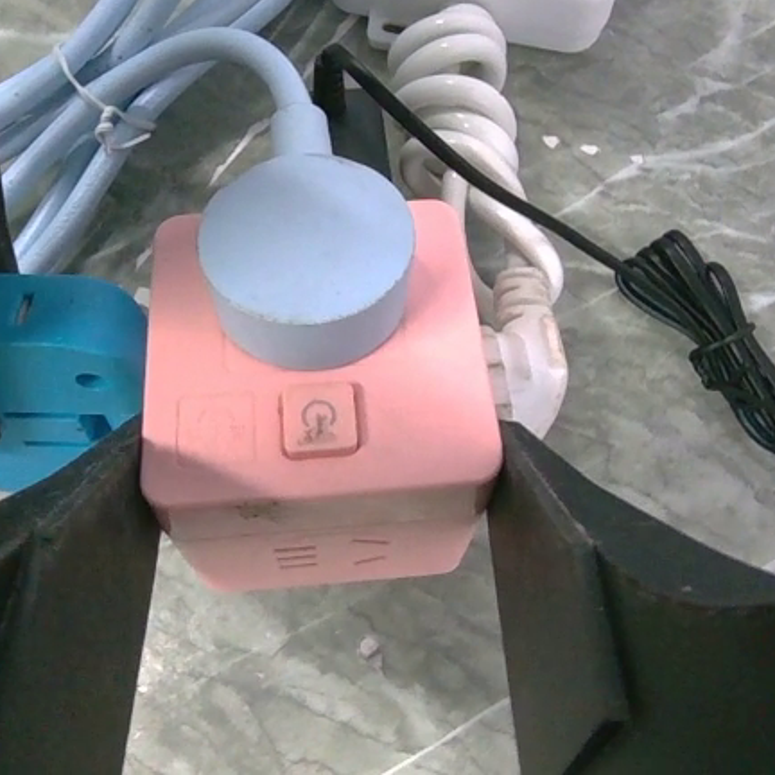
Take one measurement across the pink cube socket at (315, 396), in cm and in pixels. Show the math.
Actual size ≈ 5.6 cm
Endpoints: (144, 407), (488, 386)
Size in pixels = sqrt((488 - 144)^2 + (407 - 386)^2) = 345 px
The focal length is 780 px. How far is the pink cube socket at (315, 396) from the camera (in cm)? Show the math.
Distance from the camera = focal length * actual size / size in pixels = 780 * 5.6 / 345 = 12.7 cm
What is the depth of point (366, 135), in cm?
16.8
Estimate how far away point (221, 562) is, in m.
0.146
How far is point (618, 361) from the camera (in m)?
0.206
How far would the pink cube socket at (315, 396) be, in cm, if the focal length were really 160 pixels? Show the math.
Distance from the camera = focal length * actual size / size in pixels = 160 * 5.6 / 345 = 2.6 cm
